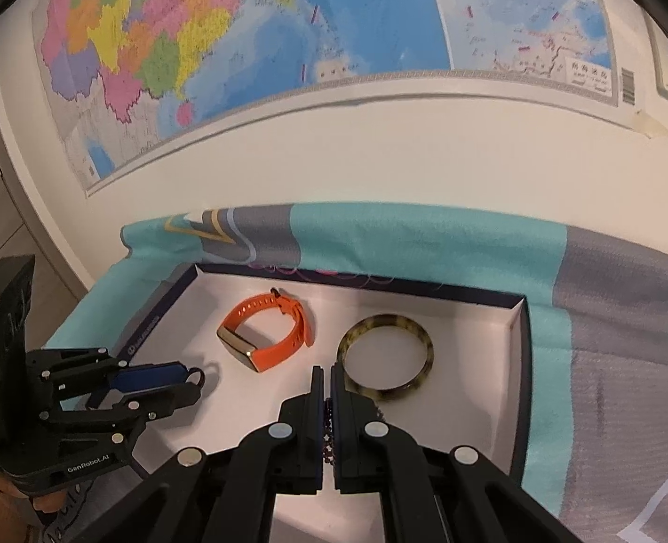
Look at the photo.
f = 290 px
Input: I want to know how far the spot at pixel (374, 359) is from the camera. Reply in plain English.
Output: It's 17.8 centimeters away.
Input: For the log: distance between the spot at pixel (390, 78) and the spot at pixel (193, 324)? Reply in plain English.
Output: Around 26.6 centimeters.
Input: If I'm looking through this camera, how far away is the spot at pixel (437, 268)? Reply in plain English.
Output: Looks like 24.1 centimeters.
Input: Checking: how far is the spot at pixel (193, 324) from my camera right now? Reply in plain English.
Output: Roughly 24.0 centimeters from the viewpoint.
Input: Estimate how far the spot at pixel (251, 461) lies from the spot at pixel (437, 268) in the physical scene. Reply in plain English.
Output: ~22.0 centimeters
Input: What's the additional depth of the spot at pixel (249, 287) compared with the spot at pixel (251, 461)? Reply in plain English.
Output: 19.8 centimeters farther.
